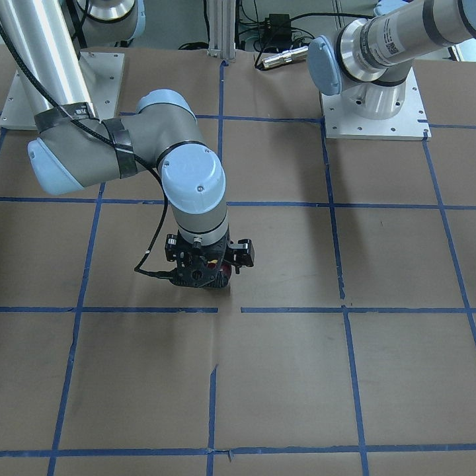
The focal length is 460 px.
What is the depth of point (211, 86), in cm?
114.2
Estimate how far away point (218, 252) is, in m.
0.67
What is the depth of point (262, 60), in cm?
117.8
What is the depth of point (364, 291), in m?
0.88
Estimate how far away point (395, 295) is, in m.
0.89
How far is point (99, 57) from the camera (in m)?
1.16
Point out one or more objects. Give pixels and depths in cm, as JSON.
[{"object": "black power adapter", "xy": [276, 30], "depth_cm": 228.6}]
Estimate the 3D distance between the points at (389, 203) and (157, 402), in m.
0.61
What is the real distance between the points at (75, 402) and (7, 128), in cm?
64.4
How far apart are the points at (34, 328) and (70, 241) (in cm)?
17.9
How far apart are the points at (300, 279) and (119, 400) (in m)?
0.39
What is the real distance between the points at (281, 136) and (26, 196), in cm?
57.1
